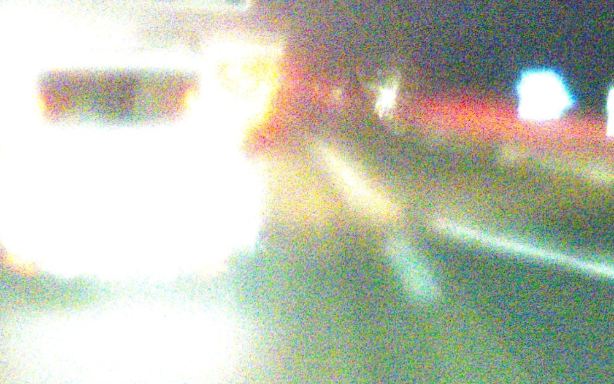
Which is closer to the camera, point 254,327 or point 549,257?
point 254,327

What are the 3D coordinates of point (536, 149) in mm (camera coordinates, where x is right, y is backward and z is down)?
(5045, -46164, -923)

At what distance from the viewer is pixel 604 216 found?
31.0 metres

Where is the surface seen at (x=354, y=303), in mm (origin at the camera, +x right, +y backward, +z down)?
(340, -14948, 783)

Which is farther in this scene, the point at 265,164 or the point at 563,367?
the point at 265,164

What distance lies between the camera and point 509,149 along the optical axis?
152 ft

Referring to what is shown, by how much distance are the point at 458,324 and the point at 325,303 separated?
1604 mm

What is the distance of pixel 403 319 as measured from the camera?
1355 centimetres

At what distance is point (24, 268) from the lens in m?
13.5

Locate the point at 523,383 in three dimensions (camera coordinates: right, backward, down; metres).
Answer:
(1.12, -10.87, 0.98)

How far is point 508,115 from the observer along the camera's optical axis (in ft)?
151

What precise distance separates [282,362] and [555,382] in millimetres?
1590

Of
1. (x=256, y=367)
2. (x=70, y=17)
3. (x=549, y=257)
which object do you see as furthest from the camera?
(x=549, y=257)

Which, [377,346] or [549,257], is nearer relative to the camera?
[377,346]

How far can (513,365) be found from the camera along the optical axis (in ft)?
38.1

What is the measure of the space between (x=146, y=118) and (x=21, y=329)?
1553 mm

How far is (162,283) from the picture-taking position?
13557mm

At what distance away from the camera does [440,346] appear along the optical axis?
12.9 m

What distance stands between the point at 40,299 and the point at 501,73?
3334 centimetres

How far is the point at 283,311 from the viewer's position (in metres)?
13.9

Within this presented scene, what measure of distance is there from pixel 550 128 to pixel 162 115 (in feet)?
109

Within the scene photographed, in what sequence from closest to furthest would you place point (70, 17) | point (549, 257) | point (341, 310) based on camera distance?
point (70, 17) → point (341, 310) → point (549, 257)

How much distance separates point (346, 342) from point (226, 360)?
4.37 ft
